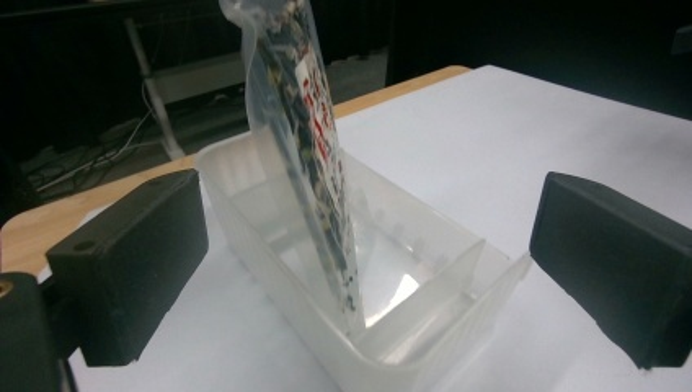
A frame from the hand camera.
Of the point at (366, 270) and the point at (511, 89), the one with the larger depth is the point at (511, 89).
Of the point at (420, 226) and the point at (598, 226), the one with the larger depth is the point at (420, 226).
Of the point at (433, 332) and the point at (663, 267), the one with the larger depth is the point at (433, 332).
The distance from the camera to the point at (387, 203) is 32.6cm.
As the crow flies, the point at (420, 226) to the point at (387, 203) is 3.9cm.
